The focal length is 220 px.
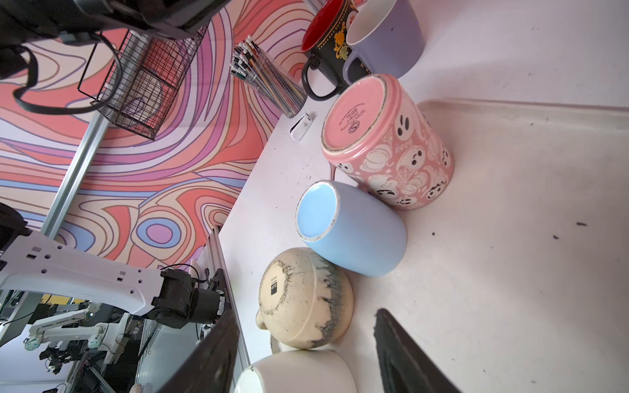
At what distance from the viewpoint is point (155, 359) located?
683 millimetres

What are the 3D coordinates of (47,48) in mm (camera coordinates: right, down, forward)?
(-538, -294, 465)

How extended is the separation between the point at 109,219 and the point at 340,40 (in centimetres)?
72.3

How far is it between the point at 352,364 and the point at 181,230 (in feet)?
2.161

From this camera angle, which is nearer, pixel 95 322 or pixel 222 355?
pixel 222 355

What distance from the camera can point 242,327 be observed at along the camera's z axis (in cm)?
41.1

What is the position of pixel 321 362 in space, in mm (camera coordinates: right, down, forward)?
(21, 159, 224)

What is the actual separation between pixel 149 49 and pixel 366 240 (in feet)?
2.089

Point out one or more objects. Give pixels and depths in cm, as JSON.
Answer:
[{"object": "lilac mug", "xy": [385, 37], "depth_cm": 29.4}, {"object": "black mug", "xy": [326, 44], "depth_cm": 36.0}]

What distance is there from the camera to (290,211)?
43.8 cm

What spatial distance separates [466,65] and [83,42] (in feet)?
1.206

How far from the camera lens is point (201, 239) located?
29.73 inches

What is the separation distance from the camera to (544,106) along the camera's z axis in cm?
18.5

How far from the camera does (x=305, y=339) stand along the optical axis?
0.219m

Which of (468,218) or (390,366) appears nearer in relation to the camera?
(390,366)

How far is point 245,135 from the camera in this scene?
705 millimetres

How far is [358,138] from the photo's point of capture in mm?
178

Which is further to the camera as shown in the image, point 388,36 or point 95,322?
point 95,322
